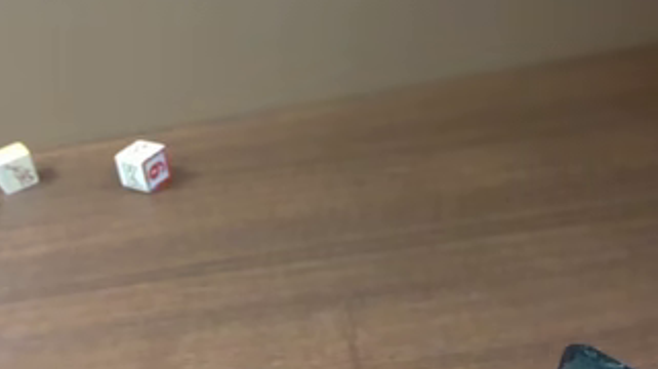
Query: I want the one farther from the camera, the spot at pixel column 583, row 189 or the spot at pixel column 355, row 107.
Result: the spot at pixel column 355, row 107
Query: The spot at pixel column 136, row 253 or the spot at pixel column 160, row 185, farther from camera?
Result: the spot at pixel column 160, row 185
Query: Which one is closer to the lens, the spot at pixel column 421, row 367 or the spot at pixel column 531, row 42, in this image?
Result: the spot at pixel column 421, row 367
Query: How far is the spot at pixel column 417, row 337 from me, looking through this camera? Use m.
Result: approximately 0.365m
